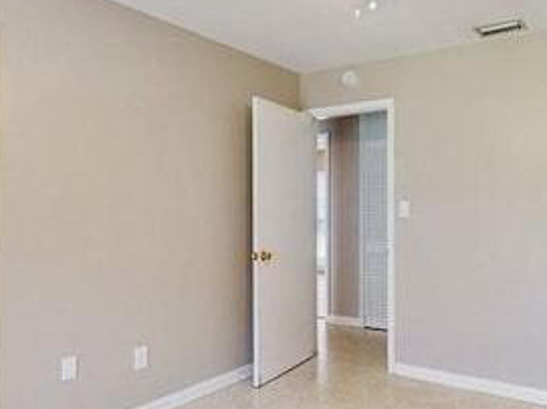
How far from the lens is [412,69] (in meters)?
3.49

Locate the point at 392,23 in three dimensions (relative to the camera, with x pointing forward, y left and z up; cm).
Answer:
(297, -71, 105)

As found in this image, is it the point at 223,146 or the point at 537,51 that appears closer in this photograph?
the point at 537,51

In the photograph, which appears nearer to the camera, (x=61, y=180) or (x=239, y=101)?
(x=61, y=180)

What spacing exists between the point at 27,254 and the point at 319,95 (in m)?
2.30

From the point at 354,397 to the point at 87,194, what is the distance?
1911 mm

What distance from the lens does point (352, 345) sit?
4442 millimetres

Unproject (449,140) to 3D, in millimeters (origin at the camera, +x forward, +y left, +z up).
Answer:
(3317, -1181, 428)

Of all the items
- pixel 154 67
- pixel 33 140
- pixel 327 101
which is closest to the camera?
pixel 33 140

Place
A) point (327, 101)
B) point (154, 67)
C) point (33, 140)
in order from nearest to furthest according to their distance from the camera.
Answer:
point (33, 140), point (154, 67), point (327, 101)

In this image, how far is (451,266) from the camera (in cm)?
330

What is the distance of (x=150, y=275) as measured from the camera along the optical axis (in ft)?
10.2

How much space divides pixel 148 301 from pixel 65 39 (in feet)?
4.65

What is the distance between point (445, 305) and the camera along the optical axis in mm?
3323

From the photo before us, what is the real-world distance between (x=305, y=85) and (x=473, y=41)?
1369mm

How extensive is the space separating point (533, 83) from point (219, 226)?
7.10ft

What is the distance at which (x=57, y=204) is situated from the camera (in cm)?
271

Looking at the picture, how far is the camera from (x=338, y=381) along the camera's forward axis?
3.48 metres

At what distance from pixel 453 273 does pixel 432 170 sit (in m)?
0.70

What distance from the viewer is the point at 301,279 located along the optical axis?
153 inches

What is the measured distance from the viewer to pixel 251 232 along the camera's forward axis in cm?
367

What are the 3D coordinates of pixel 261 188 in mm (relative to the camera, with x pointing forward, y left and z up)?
(3511, 45, 105)

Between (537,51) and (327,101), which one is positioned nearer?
(537,51)
